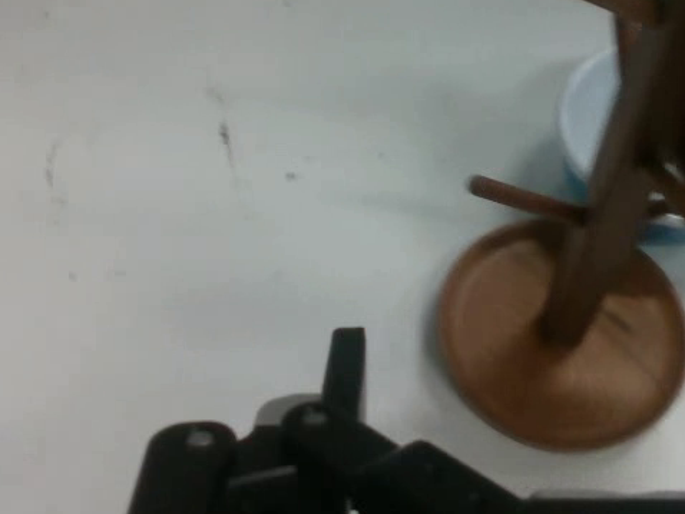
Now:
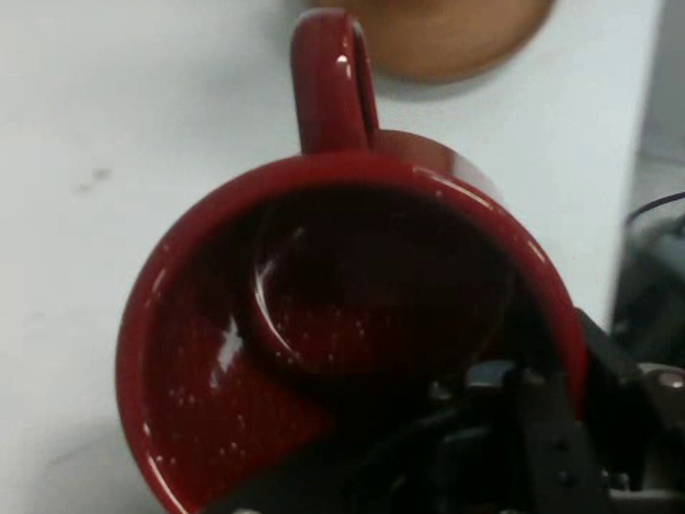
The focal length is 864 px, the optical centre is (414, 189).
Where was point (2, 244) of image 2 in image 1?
out of view
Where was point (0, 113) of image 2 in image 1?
out of view
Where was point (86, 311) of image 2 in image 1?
out of view
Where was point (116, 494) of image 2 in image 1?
out of view
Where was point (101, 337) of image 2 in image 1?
out of view
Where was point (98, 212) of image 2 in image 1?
out of view
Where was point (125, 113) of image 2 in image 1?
out of view
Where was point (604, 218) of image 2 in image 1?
out of view
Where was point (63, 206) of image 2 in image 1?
out of view
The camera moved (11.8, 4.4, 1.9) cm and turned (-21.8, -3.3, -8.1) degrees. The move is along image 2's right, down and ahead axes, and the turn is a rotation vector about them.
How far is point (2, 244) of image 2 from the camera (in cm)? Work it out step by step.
In image 1: out of view, so can't triangulate
Estimated depth ≈ 44.4 cm
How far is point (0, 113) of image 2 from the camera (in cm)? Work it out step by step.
In image 1: out of view, so can't triangulate
Estimated depth ≈ 45.9 cm
